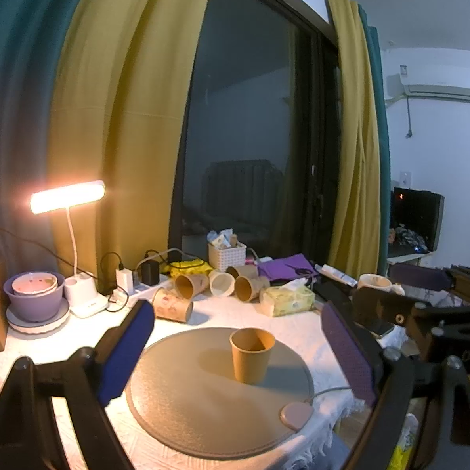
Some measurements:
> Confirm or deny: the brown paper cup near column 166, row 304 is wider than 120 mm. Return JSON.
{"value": false}
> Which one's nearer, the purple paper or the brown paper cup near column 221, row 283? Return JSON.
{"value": "brown paper cup"}
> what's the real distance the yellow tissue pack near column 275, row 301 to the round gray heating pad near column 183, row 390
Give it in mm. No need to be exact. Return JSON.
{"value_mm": 314}
